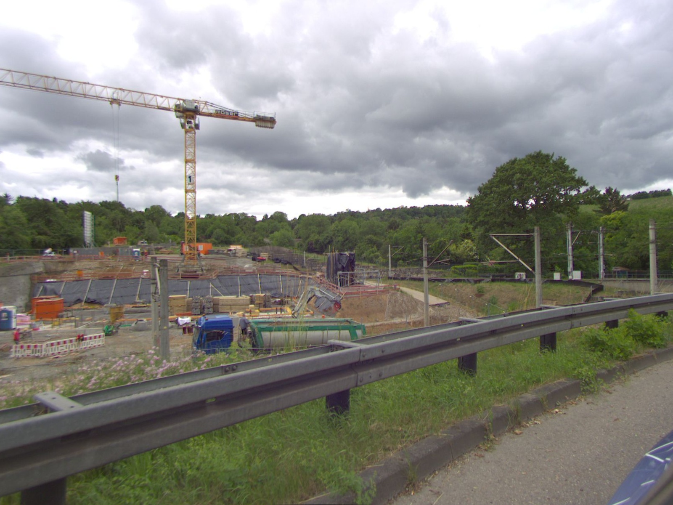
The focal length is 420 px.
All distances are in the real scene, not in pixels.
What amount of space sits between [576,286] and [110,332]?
48.5 m

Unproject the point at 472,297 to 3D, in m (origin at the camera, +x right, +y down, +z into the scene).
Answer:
(17.68, 5.63, 54.87)

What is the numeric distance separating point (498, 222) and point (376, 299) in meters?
26.6

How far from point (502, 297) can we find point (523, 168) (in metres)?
23.1

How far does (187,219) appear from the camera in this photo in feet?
227

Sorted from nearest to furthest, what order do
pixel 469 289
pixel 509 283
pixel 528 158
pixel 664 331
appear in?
pixel 664 331 < pixel 509 283 < pixel 469 289 < pixel 528 158

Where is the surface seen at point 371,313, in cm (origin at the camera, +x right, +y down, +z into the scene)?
(413, 688, 4941)

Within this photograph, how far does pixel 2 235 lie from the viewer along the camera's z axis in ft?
251

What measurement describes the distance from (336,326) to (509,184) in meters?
46.3

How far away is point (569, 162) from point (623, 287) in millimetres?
27283

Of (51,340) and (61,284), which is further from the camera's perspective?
(61,284)

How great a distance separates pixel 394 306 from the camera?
51.6 metres

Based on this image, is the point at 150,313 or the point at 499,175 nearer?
the point at 150,313

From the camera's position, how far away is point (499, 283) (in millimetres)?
54190

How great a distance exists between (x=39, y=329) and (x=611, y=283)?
6043cm

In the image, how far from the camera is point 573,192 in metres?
61.5

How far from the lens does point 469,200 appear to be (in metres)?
69.7

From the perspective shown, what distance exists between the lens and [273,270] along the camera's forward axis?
73722 millimetres

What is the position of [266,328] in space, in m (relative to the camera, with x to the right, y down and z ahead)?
(-4.42, 4.59, 26.29)

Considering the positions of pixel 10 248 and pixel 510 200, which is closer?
pixel 510 200

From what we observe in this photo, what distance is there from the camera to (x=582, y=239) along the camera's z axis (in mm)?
62041

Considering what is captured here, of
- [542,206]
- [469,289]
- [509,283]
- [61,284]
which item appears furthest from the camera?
[542,206]

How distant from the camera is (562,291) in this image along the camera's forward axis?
4677 cm
